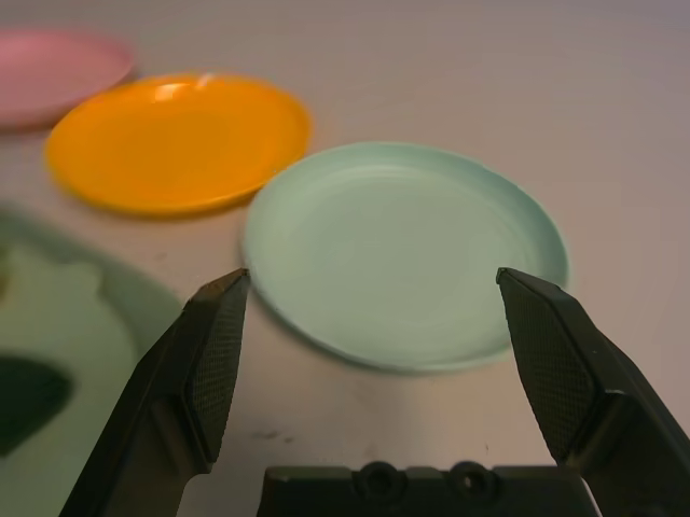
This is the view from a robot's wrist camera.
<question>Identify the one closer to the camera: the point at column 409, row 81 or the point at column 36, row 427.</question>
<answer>The point at column 36, row 427.</answer>
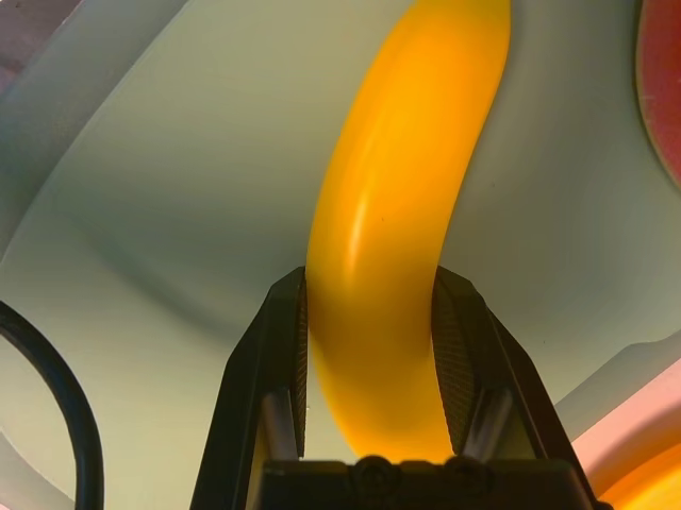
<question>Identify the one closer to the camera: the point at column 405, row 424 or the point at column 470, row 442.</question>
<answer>The point at column 470, row 442.</answer>
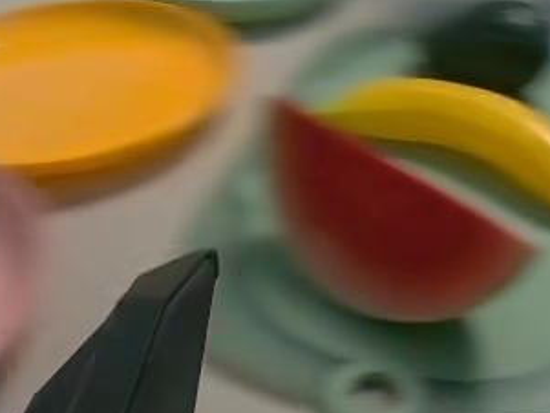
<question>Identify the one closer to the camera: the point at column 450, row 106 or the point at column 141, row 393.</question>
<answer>The point at column 141, row 393.</answer>
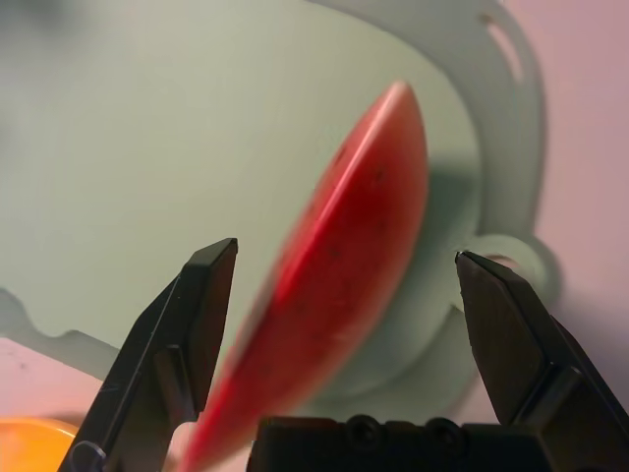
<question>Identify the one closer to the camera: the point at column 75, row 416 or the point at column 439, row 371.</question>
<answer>The point at column 439, row 371.</answer>
